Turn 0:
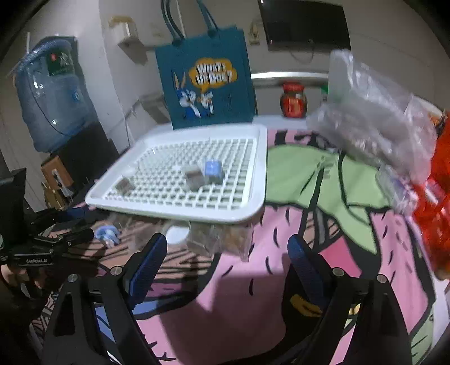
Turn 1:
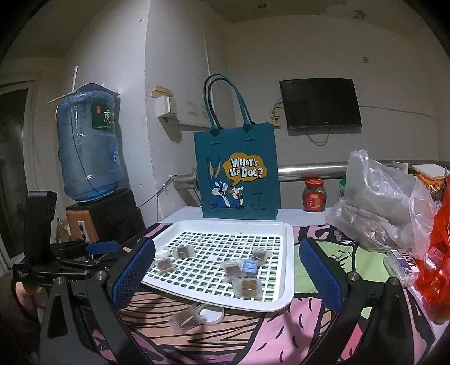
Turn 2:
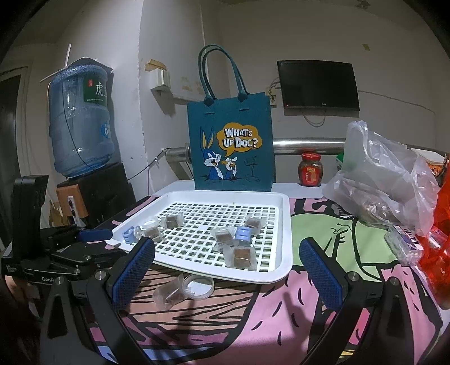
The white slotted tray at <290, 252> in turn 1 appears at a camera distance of 11.1 inches.
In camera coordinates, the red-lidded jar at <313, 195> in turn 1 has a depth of 19.8 inches.
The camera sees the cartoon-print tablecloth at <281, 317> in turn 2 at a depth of 5.6 inches.
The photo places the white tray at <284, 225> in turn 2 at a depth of 10.4 inches.
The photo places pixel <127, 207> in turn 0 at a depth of 8.0 inches.
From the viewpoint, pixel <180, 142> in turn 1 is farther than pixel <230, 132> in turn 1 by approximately 9.7 inches.
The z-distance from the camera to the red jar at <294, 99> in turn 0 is 16.5 inches.
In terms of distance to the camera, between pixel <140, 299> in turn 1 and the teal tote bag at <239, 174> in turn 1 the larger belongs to the teal tote bag at <239, 174> in turn 1.
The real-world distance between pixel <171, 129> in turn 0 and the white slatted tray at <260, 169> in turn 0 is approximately 17.5 inches.
